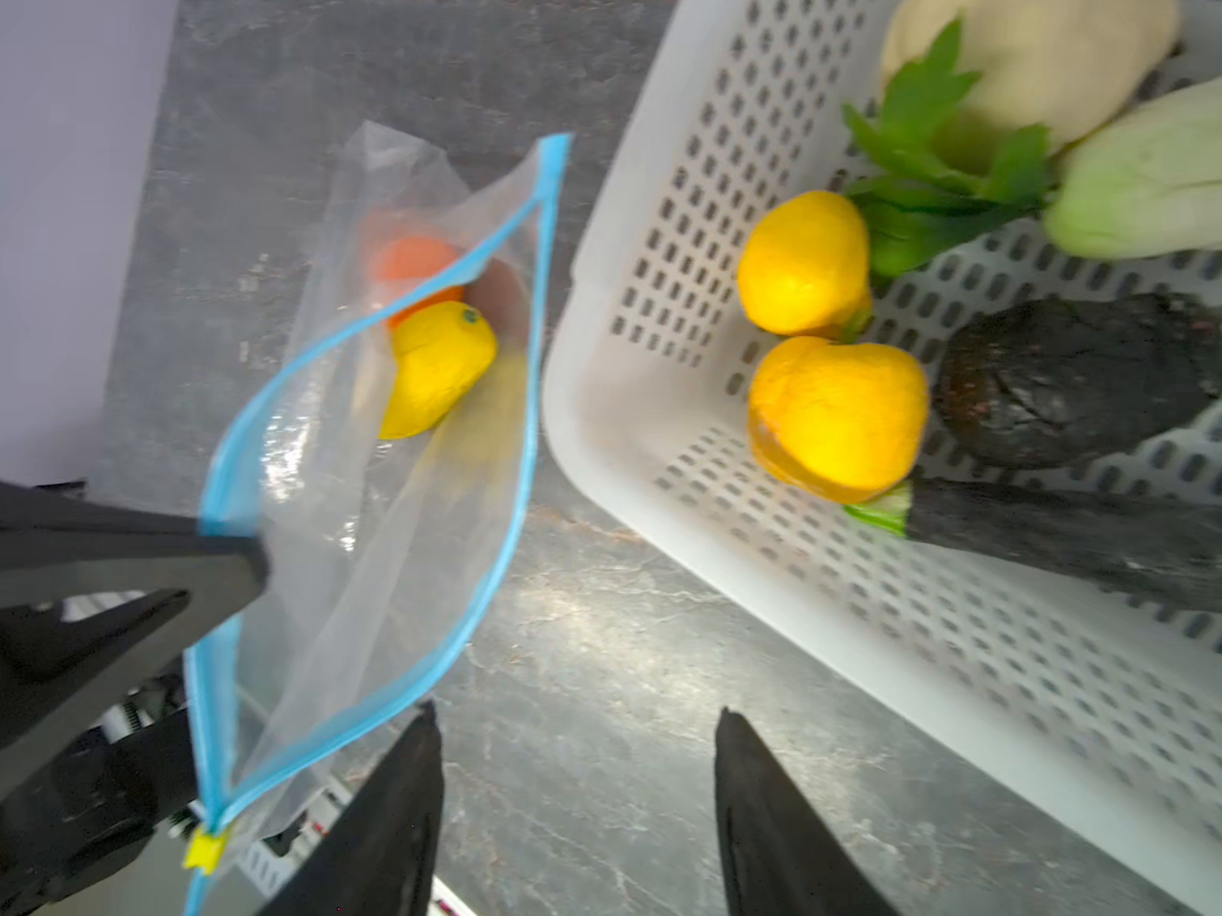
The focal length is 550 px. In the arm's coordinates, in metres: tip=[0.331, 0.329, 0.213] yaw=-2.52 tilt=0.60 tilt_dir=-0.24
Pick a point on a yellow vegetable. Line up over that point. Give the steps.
Yellow vegetable: at (840, 400)
Spot straight below the gripper: (732, 531)
Gap right in the image ≈ 0.046 m
Gap up in the image ≈ 0.058 m
Image right, in the arm's axes = (cos(yaw), sin(yaw)) = (cos(-2.52), sin(-2.52)) = (-0.813, -0.582)
Image up, in the arm's axes = (-sin(yaw), cos(yaw)) = (0.582, -0.813)
Move = gap right * image right + gap up * image up = 0.046 * (-0.813, -0.582) + 0.058 * (0.582, -0.813) = (-0.004, -0.074) m
Goal = tip + move = (0.331, 0.329) + (-0.004, -0.074) = (0.327, 0.255) m
Length of the move = sqrt((-0.004)^2 + (-0.074)^2) = 0.074 m
Lined up before moving (within 0.02 m)? 0.074 >= 0.02, so no
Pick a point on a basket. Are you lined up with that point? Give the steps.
Basket: at (1159, 723)
Spot straight below the gripper: (732, 531)
Gap right in the image ≈ 0.143 m
Gap up in the image ≈ -0.044 m
Image right, in the arm's axes = (cos(yaw), sin(yaw)) = (cos(-2.52), sin(-2.52)) = (-0.813, -0.582)
Image up, in the arm's axes = (-sin(yaw), cos(yaw)) = (0.582, -0.813)
Move = gap right * image right + gap up * image up = 0.143 * (-0.813, -0.582) + (-0.044) * (0.582, -0.813) = (-0.142, -0.047) m
Goal = tip + move = (0.331, 0.329) + (-0.142, -0.047) = (0.189, 0.282) m
Length of the move = sqrt((-0.142)^2 + (-0.047)^2) = 0.150 m
Lined up (within 0.02 m)? 0.150 >= 0.02, so no
